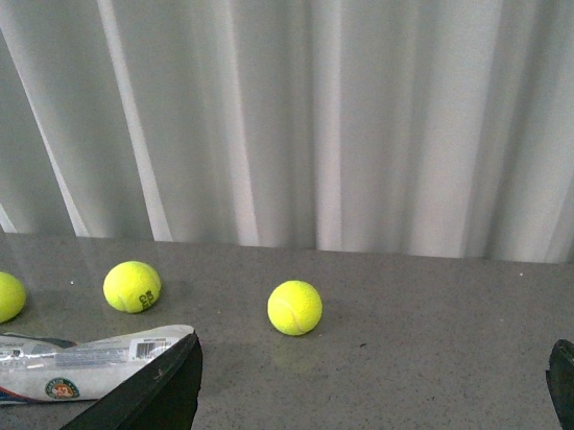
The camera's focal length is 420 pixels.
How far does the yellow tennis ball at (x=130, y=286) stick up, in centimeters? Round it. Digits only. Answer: 6
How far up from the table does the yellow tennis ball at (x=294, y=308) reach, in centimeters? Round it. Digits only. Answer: 6
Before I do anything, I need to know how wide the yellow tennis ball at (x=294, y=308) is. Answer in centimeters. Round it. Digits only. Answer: 7
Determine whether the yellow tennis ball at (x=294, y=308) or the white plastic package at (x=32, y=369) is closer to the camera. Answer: white plastic package
